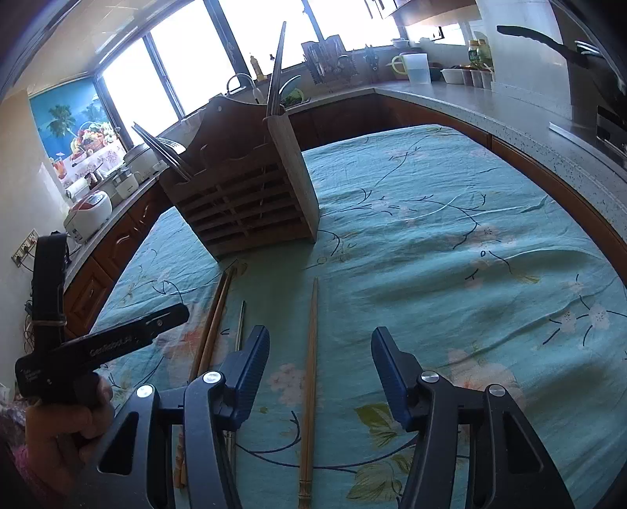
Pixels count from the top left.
What distance is the single chopstick at (x=312, y=352) from the camera at? -> Approx. 168 millimetres
What distance is the surface at (x=332, y=397) from the camera at? -> Approx. 141 millimetres
What distance is the surface at (x=331, y=105) from the camera at? -> Approx. 1029 millimetres
What distance is the surface at (x=358, y=159) from the camera at? -> Approx. 387 millimetres
